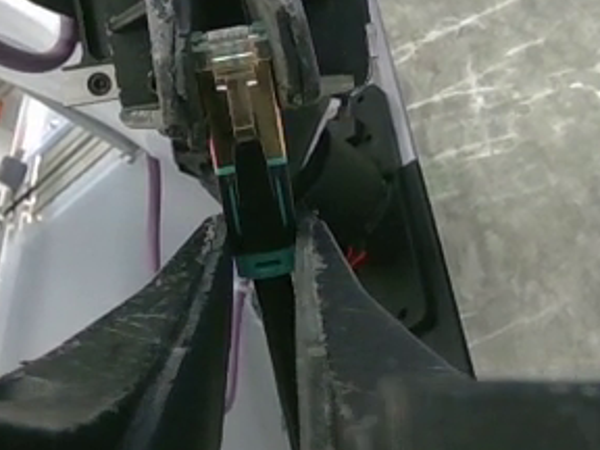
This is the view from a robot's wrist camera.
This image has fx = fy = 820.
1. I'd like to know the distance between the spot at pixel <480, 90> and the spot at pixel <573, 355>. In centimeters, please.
18.9 centimeters
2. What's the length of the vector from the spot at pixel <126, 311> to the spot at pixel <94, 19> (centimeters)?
10.3 centimeters
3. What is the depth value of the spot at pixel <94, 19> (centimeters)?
18.2 centimeters
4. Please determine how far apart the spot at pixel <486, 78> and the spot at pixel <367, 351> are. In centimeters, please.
44.7 centimeters
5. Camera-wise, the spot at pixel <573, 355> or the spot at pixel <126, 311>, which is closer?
the spot at pixel <126, 311>
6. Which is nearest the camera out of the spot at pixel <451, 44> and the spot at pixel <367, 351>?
the spot at pixel <367, 351>
